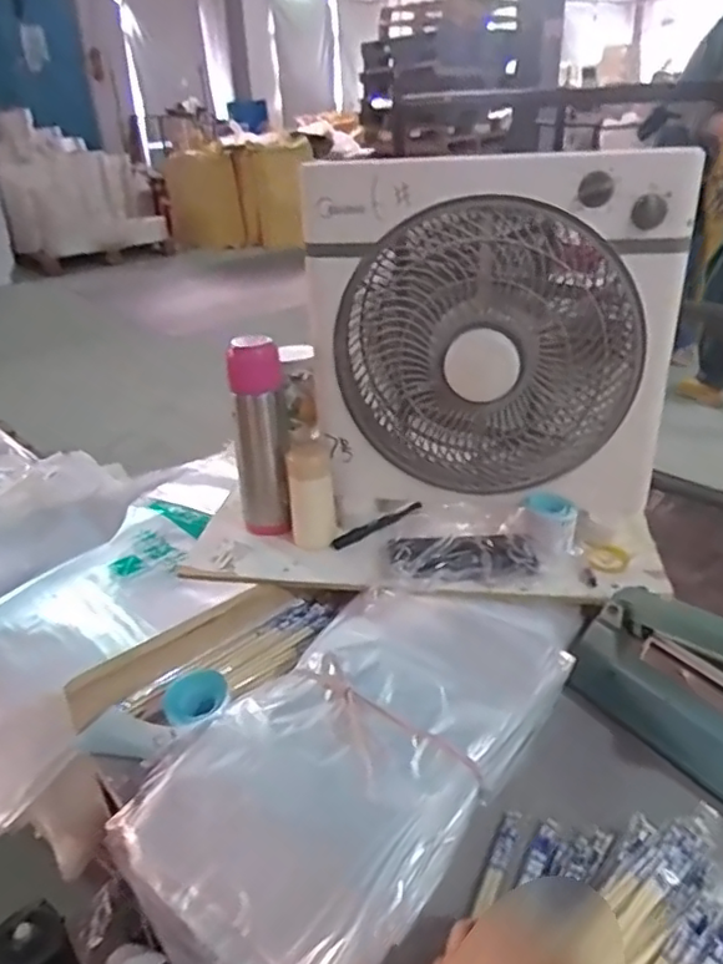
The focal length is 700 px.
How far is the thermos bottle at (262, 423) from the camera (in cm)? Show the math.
Edge pixels: (251, 336), (270, 536)
Actual size ≈ 24.0 cm
Size in pixels = √((270 - 251)² + (536 - 336)²) = 201 px
Distance from the camera = focal length · actual size / size in pixels = 700 · 24.0 / 201 = 83.6 cm
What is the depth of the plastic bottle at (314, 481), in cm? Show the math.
Edge pixels: (305, 426), (316, 550)
Actual size ≈ 14.7 cm
Size in pixels = √((316 - 305)² + (550 - 426)²) = 124 px
Distance from the camera = focal length · actual size / size in pixels = 700 · 14.7 / 124 = 83.0 cm
